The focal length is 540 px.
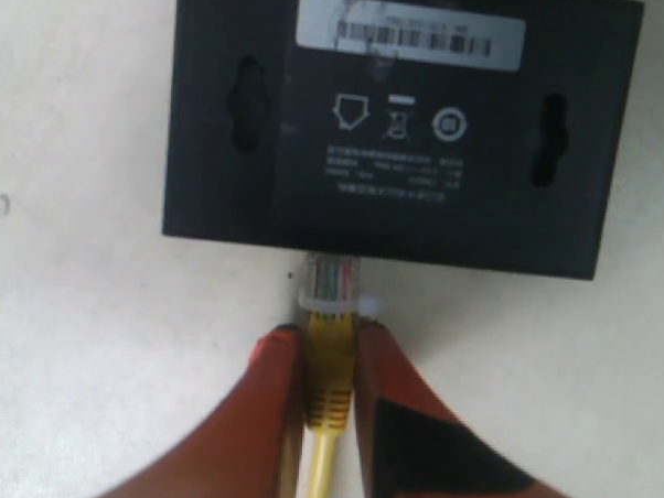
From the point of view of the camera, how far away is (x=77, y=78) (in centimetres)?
11.3

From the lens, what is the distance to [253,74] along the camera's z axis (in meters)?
0.09

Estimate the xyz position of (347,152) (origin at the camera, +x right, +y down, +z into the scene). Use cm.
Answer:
(0.3, -1.7, 9.7)

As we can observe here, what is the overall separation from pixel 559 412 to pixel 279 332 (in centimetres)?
7.5

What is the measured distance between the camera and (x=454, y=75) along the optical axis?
0.312ft

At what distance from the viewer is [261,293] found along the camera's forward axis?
0.413ft

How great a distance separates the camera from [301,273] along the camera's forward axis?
0.412 feet

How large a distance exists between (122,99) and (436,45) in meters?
0.07

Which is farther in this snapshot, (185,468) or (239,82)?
(239,82)

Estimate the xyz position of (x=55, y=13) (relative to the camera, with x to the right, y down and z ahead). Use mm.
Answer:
(-57, -49, 110)

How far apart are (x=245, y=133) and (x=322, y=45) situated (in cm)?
2.0

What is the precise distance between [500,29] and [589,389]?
0.297 ft

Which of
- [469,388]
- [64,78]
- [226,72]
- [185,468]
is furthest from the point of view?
[469,388]

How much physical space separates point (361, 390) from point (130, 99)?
77mm

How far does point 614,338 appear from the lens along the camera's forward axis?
0.441 feet

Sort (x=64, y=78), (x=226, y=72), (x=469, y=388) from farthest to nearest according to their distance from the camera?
(x=469, y=388) → (x=64, y=78) → (x=226, y=72)

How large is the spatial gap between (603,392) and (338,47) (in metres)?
0.10

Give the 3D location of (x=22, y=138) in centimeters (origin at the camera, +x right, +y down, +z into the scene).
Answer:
(-6.6, -2.4, 11.5)

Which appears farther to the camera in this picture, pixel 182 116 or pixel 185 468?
pixel 182 116

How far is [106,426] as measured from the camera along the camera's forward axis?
13.0 cm

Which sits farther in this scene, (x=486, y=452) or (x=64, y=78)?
(x=64, y=78)

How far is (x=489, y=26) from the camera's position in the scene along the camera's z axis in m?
0.09

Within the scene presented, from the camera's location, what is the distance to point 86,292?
12.3 cm
